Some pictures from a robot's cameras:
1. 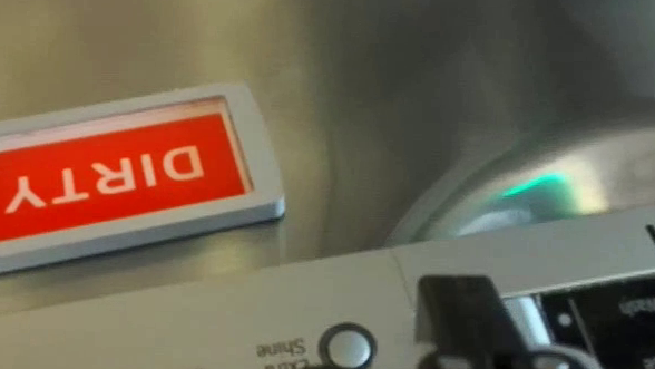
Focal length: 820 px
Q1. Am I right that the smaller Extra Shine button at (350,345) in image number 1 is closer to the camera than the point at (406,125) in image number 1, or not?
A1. Yes

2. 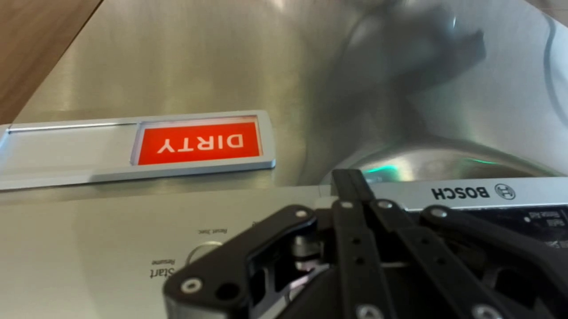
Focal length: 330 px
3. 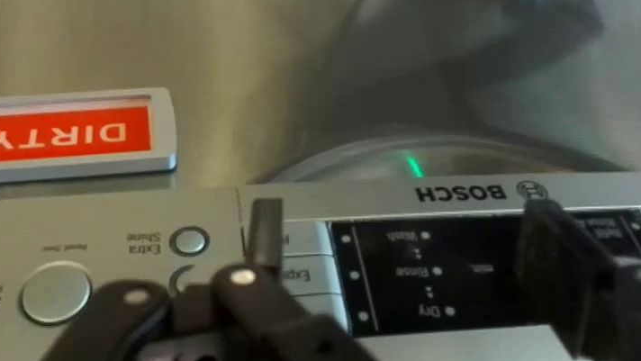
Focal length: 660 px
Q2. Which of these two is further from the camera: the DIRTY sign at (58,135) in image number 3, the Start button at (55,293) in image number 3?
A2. The DIRTY sign

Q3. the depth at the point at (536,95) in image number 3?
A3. 34.2 centimetres

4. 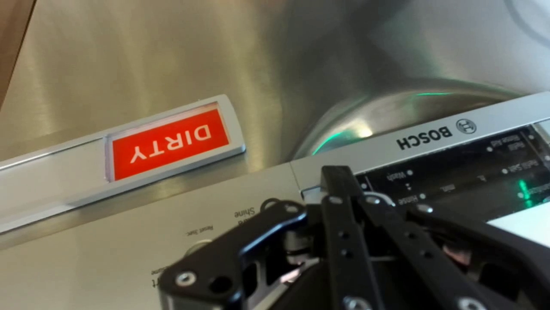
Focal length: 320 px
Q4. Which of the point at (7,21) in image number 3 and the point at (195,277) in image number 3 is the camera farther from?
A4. The point at (7,21) in image number 3

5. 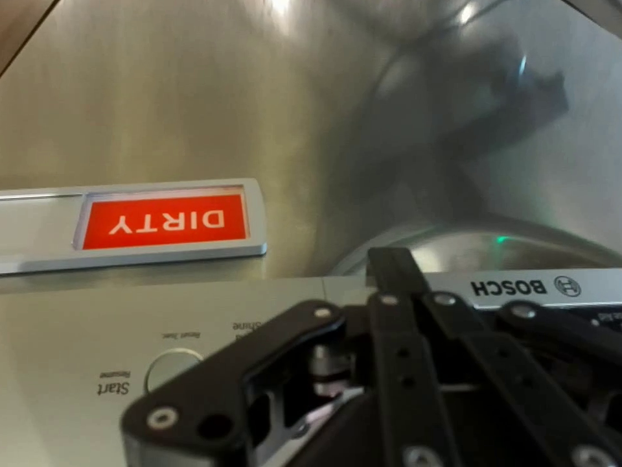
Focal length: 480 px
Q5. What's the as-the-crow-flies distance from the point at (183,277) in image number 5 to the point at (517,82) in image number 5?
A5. 34.2 centimetres

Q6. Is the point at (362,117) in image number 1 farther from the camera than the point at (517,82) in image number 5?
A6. No

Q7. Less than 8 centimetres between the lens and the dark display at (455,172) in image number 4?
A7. No

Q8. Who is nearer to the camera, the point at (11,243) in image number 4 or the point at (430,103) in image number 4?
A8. The point at (11,243) in image number 4

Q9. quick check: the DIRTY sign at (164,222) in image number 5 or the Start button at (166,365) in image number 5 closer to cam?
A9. The Start button

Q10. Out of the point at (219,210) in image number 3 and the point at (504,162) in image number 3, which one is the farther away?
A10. The point at (504,162) in image number 3

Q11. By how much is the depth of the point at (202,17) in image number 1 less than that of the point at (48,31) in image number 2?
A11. 4.5 centimetres

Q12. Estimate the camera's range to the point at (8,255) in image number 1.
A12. 20.5 centimetres

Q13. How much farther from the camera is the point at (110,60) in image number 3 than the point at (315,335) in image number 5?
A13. 21.4 centimetres

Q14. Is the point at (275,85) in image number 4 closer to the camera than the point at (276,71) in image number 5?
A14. Yes

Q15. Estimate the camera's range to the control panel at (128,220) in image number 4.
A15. 17.8 centimetres

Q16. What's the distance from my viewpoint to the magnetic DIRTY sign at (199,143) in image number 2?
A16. 21.4 centimetres

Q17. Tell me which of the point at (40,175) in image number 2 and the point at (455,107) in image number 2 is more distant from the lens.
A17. The point at (455,107) in image number 2

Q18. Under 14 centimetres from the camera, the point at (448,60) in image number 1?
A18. No

